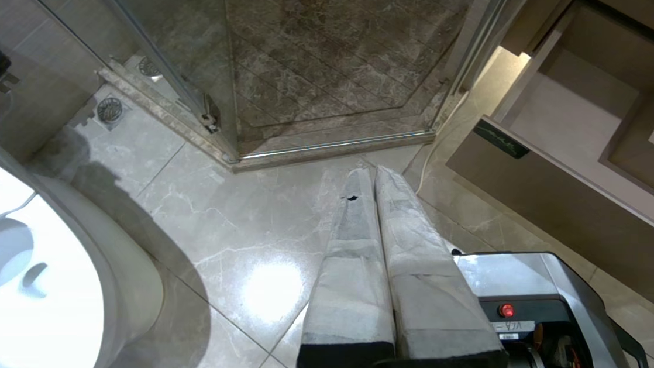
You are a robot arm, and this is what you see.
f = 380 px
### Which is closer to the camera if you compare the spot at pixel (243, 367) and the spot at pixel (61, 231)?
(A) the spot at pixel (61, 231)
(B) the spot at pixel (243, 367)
(A)

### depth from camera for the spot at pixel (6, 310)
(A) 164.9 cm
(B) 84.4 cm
(B)

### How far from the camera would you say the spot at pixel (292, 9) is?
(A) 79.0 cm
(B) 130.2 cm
(B)

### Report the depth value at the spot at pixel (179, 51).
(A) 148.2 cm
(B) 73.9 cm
(B)

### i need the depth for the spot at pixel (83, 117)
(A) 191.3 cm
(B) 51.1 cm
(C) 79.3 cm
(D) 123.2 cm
(D)

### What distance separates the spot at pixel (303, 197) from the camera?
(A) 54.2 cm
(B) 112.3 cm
(B)

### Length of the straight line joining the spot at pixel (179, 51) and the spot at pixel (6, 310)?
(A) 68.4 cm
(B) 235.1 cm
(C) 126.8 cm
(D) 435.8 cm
(A)

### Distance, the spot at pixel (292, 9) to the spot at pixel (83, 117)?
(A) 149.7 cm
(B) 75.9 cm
(B)

